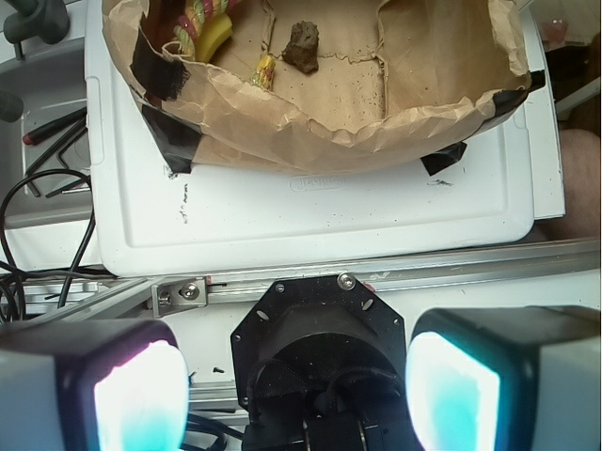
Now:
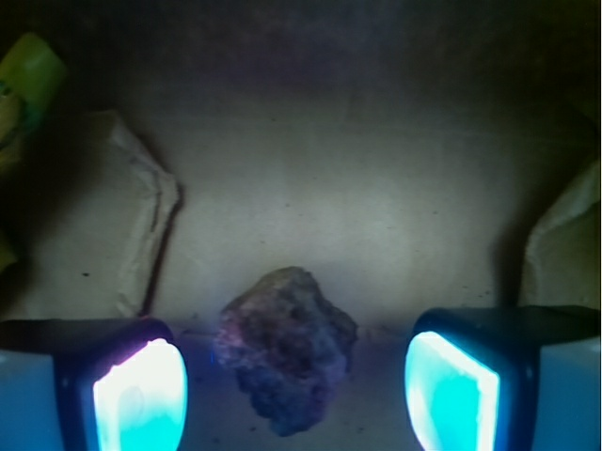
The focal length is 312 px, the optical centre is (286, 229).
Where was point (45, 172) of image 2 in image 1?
[235, 16]
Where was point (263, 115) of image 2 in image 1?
out of view
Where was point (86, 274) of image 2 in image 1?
[251, 43]
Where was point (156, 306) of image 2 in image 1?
[272, 50]
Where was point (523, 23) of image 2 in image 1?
out of view
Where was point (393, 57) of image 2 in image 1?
out of view
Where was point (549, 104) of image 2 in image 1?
out of view
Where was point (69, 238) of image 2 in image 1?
[245, 34]
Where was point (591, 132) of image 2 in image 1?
out of view
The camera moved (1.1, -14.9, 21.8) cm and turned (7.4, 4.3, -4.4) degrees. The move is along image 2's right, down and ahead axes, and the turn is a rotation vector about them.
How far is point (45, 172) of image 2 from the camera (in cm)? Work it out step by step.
Match in image 1: (235, 16)
Lens distortion: too large to triangulate
Depth by eye ≈ 8.1 cm
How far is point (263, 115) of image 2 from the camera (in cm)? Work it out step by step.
Match in image 1: out of view, so can't triangulate
Depth by eye ≈ 8.9 cm
